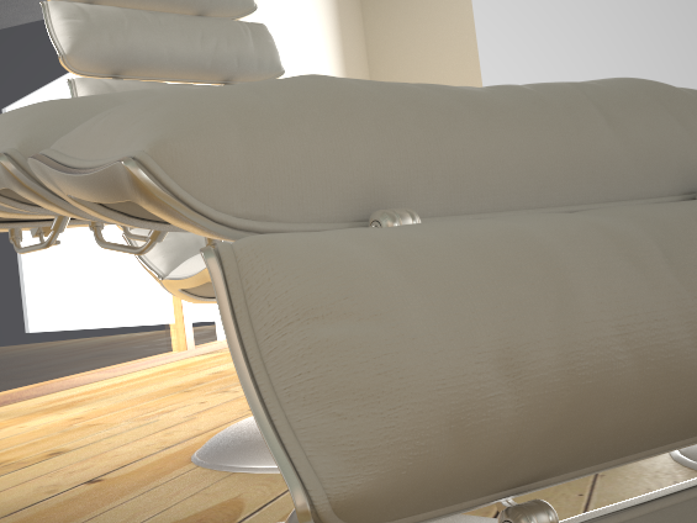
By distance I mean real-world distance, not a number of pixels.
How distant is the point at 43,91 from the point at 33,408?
1196 millimetres

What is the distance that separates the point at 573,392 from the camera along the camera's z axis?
18.8 inches

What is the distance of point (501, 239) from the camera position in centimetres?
49

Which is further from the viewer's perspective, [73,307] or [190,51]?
[73,307]

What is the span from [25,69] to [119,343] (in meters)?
1.05

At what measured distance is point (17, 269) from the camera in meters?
3.37

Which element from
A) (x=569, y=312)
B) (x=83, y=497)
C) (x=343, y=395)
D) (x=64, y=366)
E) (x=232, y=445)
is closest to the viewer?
(x=343, y=395)

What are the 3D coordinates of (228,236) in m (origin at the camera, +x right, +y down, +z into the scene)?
(-0.06, -0.01, 0.52)

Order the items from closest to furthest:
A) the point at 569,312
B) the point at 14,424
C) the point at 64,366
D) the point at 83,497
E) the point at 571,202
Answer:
the point at 569,312, the point at 571,202, the point at 83,497, the point at 14,424, the point at 64,366

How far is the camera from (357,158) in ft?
1.90

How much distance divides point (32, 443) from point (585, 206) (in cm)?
179

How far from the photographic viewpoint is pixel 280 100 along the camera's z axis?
1.87ft

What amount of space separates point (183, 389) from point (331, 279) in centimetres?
271

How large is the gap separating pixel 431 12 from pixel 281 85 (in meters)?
6.92

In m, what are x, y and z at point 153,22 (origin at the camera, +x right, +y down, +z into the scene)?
(-0.36, -0.44, 2.00)

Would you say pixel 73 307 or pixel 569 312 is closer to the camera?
pixel 569 312

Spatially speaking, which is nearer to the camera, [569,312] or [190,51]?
[569,312]

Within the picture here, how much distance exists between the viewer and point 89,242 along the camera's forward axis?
12.5 ft

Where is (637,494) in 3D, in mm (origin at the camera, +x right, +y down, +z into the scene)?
(316, 256, 1251)

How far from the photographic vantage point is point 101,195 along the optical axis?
537 millimetres

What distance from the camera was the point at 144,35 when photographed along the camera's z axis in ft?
6.47

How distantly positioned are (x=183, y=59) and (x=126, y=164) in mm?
1612

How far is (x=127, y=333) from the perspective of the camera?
4.02m
